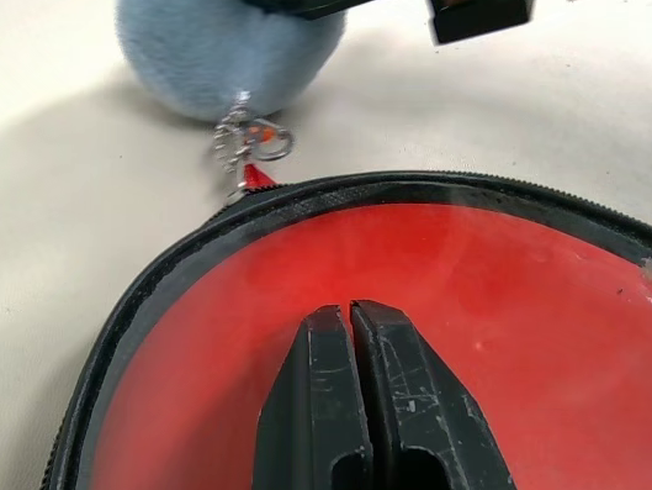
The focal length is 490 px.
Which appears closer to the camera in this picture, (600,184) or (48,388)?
(48,388)

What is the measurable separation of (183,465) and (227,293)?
0.131ft

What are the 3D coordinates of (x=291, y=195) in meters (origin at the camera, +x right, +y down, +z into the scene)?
(-0.010, -0.014, 0.135)

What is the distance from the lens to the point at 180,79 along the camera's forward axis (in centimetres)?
17.2

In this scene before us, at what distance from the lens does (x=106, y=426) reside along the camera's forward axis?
0.088 meters

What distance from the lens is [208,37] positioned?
163 mm

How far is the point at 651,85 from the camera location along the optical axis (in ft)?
0.792

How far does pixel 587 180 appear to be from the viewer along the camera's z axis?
19.2cm

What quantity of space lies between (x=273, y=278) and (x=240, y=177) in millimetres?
67

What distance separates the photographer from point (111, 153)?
18.3 centimetres

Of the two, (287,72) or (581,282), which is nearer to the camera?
(581,282)

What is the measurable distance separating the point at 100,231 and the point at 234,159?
5.4 cm

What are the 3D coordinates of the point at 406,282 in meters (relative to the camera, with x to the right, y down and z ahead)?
(0.020, 0.009, 0.122)

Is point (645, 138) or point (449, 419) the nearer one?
point (449, 419)

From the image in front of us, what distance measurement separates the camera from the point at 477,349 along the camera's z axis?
111mm

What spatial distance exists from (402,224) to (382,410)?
0.075 metres

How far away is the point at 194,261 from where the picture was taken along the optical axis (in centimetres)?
11.8

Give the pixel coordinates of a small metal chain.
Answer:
(249, 151)
